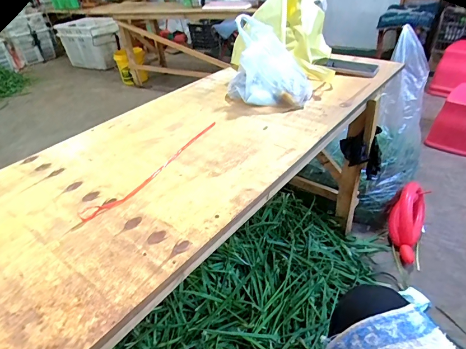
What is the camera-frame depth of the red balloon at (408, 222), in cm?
110.6
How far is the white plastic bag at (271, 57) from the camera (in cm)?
72.9
